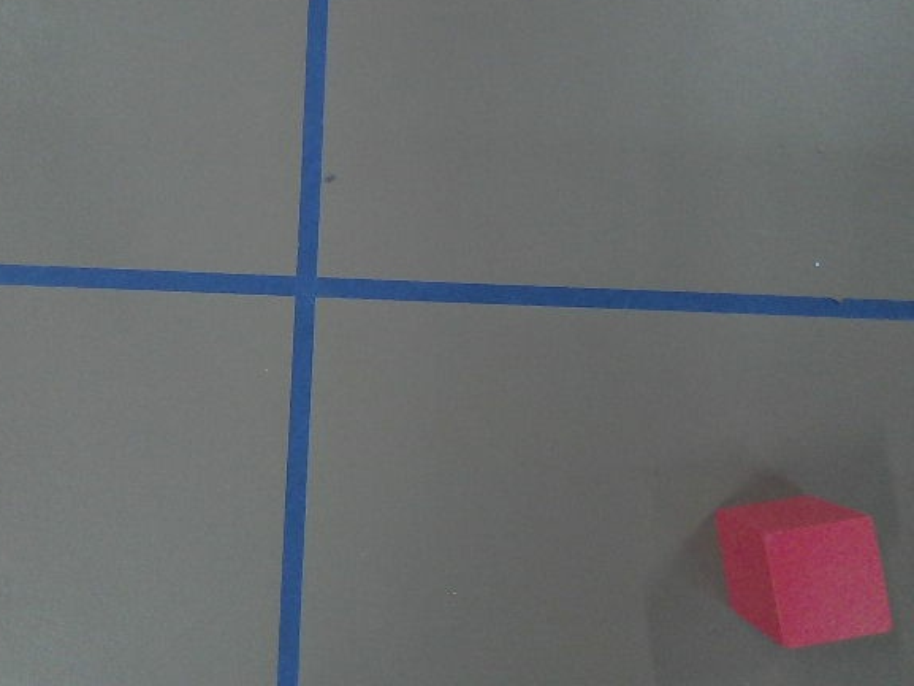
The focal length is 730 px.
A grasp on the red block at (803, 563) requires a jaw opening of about 7 centimetres.
